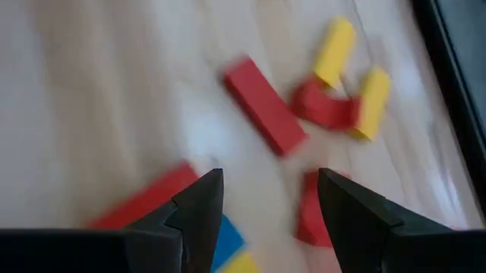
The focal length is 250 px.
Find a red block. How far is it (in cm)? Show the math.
Position in the image: (263, 106)
Endpoints: (233, 64), (294, 147)
Apparent size = sqrt((294 - 233)**2 + (147 - 64)**2) = 103 px
True size ~ 8.6 cm
Depth = focal length * true size / apparent size = 250 * 8.6 / 103 = 20.9 cm
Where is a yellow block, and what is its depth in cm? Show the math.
Position in the image: (332, 57)
Endpoints: (322, 46), (348, 56)
Apparent size = sqrt((348 - 322)**2 + (56 - 46)**2) = 28 px
True size ~ 2.9 cm
Depth = focal length * true size / apparent size = 250 * 2.9 / 28 = 25.9 cm
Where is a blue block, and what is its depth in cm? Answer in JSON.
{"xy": [230, 242], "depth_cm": 18.0}
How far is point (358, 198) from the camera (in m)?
0.076
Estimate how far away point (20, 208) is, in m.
0.155
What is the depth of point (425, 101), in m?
0.293
